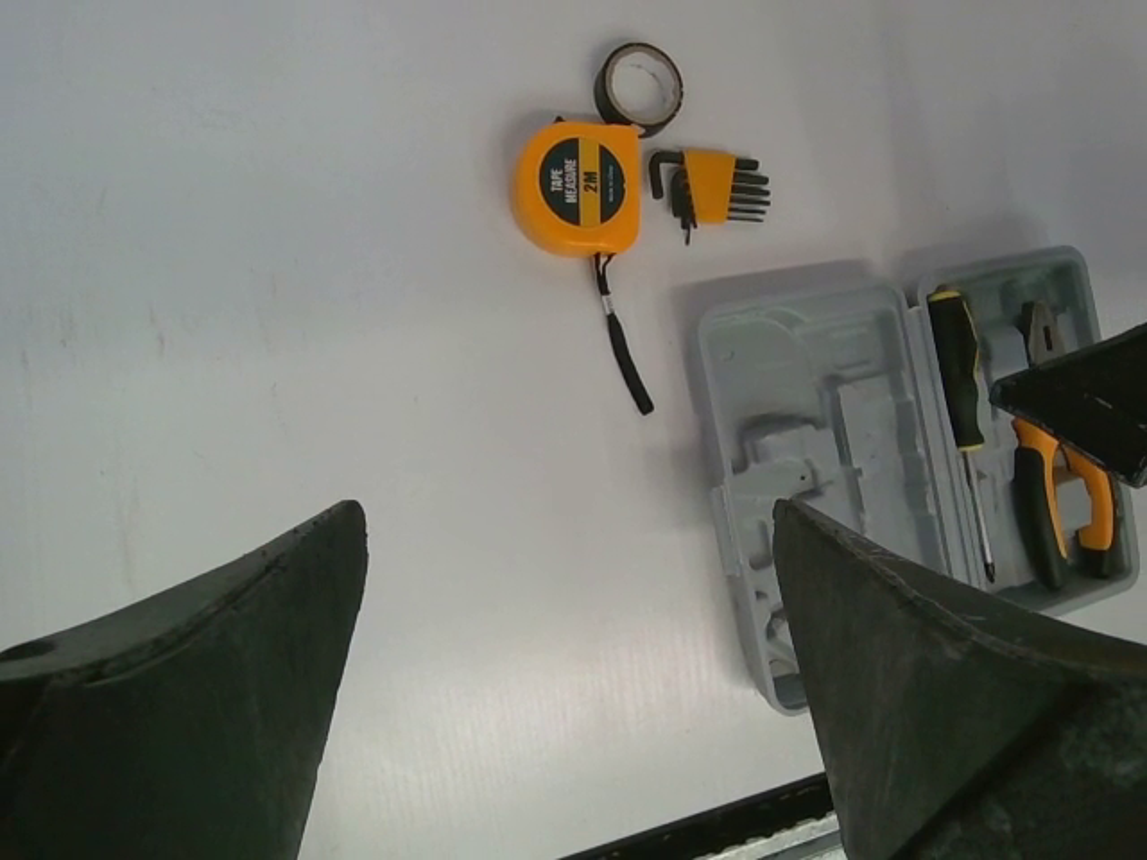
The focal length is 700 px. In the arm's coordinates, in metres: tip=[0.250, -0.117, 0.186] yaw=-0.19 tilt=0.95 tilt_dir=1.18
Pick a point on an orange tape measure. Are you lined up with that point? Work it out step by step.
Orange tape measure: at (577, 185)
Spot straight below the gripper: (469, 488)
Gap right in the picture ≈ 0.046 m
Gap up in the picture ≈ 0.136 m
Picture right, in the arm's axes = (cos(yaw), sin(yaw)) = (cos(-0.19), sin(-0.19)) = (0.982, -0.189)
Picture up, in the arm's axes = (-sin(yaw), cos(yaw)) = (0.189, 0.982)
Move = gap right · picture right + gap up · picture up = 0.046 · (0.982, -0.189) + 0.136 · (0.189, 0.982) = (0.071, 0.125) m
Target = tip + move = (0.250, -0.117) + (0.071, 0.125) = (0.321, 0.008) m
Distance to move = √(0.071² + 0.125²) = 0.144 m
Lined up (within 0.02 m)? 0.144 ≥ 0.02, so no
